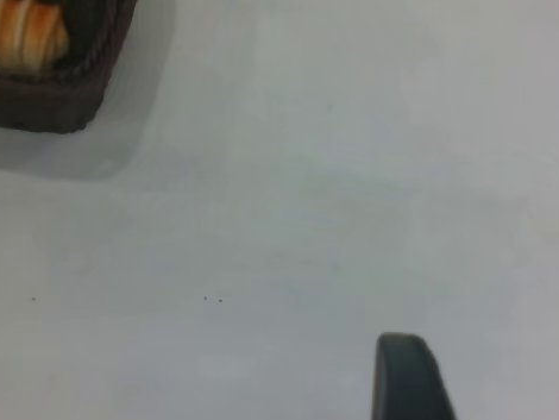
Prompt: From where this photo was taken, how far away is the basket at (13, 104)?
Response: 46.3 cm, roughly.

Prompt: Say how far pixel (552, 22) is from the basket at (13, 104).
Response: approx 42.4 cm

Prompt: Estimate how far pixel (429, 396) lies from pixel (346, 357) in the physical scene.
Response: My estimate is 35.0 cm.

